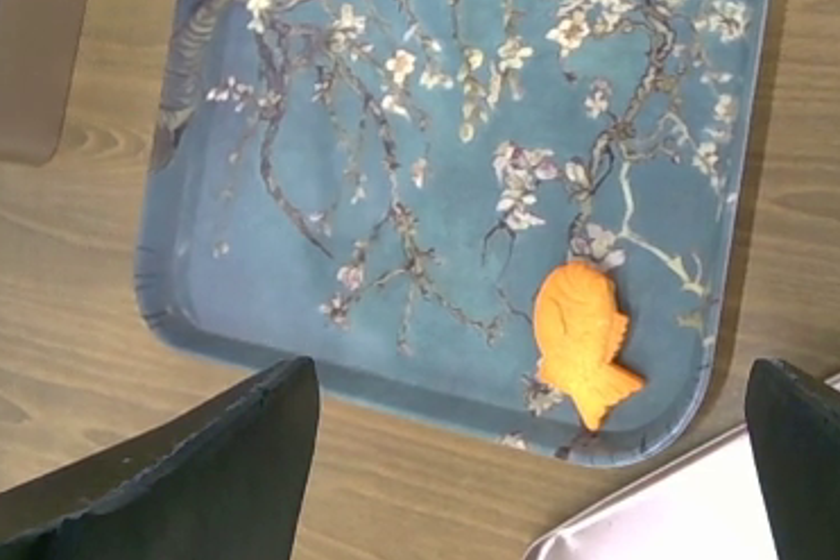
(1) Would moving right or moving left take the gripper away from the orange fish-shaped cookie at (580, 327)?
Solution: Left.
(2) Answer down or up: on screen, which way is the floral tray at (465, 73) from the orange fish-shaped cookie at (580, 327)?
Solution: Up.
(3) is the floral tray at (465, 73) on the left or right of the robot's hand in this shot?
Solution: Left.
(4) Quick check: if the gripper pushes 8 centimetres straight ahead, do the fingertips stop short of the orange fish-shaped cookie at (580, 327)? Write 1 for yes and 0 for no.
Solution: 1
